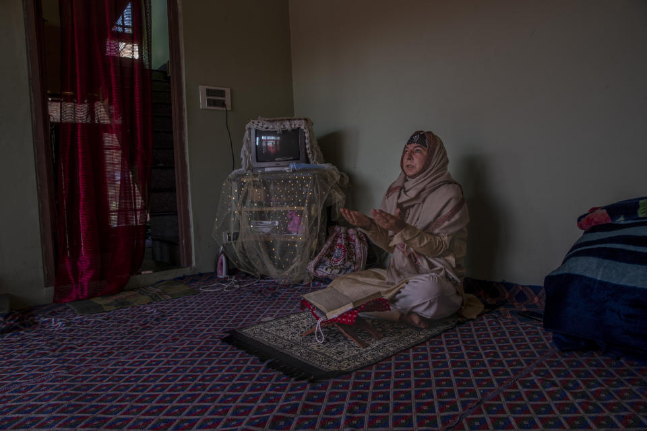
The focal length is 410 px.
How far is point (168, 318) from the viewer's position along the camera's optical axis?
2.57 m

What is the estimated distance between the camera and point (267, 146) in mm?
3588

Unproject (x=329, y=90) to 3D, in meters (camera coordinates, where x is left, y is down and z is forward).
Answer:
(-0.06, -1.20, 3.94)

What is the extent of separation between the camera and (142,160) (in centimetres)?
346

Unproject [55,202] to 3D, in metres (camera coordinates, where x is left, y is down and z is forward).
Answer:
(2.04, -0.10, 3.11)

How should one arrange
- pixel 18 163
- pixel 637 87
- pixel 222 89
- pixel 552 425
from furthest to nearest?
1. pixel 222 89
2. pixel 18 163
3. pixel 637 87
4. pixel 552 425

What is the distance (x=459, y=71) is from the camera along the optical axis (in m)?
2.82

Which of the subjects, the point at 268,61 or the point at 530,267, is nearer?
the point at 530,267

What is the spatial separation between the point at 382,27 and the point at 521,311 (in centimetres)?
242

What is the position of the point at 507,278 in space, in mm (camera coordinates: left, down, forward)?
(-1199, 410, 2658)

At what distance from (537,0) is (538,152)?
0.89 m

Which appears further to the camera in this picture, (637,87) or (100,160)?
(100,160)

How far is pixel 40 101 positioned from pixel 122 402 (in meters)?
2.50

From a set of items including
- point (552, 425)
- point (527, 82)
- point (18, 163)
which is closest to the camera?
point (552, 425)

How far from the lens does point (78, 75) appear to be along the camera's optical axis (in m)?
3.12

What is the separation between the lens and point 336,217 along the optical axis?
351 centimetres

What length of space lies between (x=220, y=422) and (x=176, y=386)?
1.20 feet

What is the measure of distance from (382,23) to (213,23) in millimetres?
1617

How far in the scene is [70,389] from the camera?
1.65m

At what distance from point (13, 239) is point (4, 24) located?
1.50m

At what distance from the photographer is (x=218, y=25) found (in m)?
3.88

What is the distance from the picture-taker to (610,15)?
213cm
